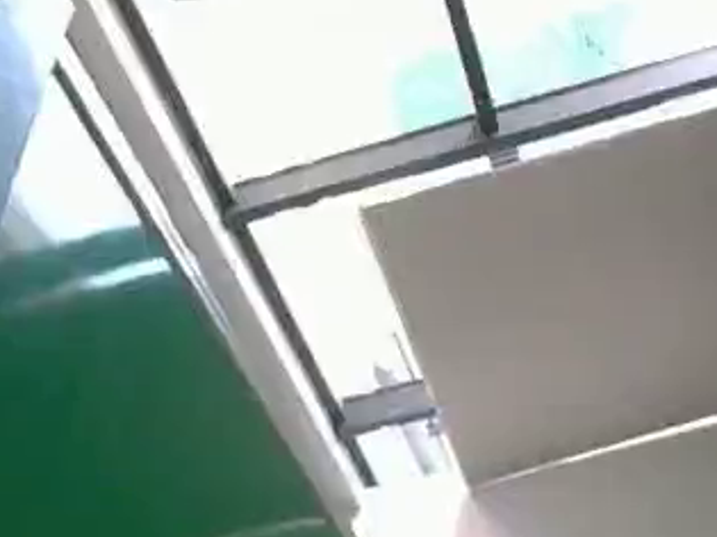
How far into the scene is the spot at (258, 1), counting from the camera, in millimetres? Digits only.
2274

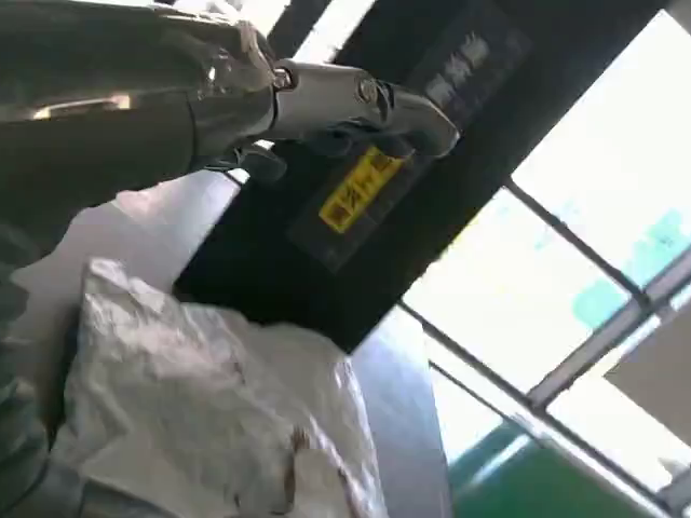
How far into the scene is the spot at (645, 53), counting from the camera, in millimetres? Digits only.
1859

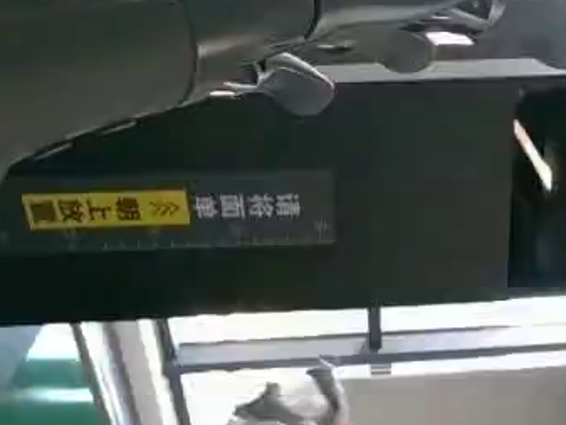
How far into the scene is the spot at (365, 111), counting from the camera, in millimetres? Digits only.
384

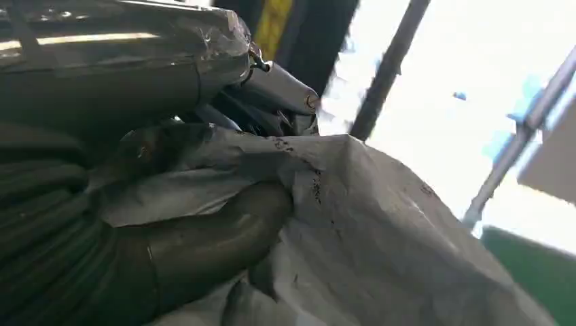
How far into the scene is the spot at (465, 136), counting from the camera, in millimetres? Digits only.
1998

